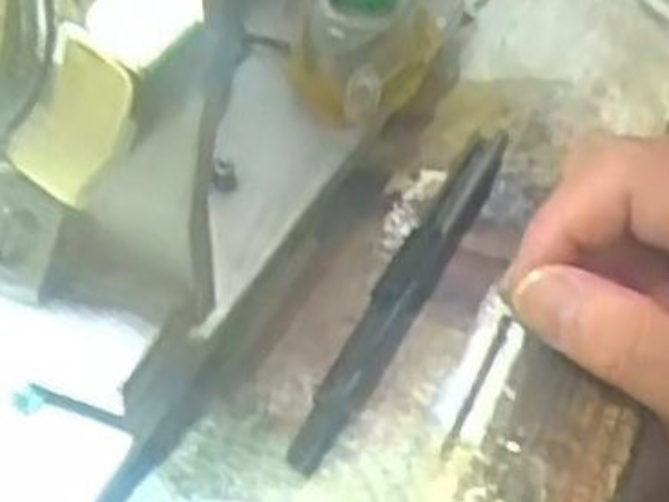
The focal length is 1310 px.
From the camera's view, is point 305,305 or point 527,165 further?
point 527,165

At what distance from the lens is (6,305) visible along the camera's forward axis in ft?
1.017

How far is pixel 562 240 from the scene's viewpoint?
1.066 ft

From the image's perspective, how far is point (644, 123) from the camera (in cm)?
43.2

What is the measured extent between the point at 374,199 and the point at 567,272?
9.5 cm

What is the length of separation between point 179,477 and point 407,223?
11.8 cm

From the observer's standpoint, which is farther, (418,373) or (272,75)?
(272,75)

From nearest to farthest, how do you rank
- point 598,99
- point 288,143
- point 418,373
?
point 418,373, point 288,143, point 598,99

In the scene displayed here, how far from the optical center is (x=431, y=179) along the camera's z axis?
41.5 centimetres

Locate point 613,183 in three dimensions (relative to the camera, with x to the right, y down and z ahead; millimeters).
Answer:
(68, -17, 318)

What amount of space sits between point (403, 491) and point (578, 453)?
47mm

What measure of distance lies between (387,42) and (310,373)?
11.0 cm

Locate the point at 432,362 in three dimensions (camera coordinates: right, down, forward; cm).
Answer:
(2.7, 3.0, 35.5)

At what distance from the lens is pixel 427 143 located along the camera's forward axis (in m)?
0.426

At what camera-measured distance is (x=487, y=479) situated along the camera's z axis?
321mm

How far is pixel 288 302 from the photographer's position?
366mm

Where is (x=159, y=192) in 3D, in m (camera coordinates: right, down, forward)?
(-0.039, -0.013, 0.297)

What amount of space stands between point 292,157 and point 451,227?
0.170 feet

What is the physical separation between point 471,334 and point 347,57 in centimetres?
9.2

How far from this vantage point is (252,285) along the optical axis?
0.357 meters

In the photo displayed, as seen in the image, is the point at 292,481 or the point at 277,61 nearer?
the point at 292,481

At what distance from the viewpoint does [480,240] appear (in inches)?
15.45

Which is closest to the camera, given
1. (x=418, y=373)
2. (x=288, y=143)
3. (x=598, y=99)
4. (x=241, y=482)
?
(x=241, y=482)
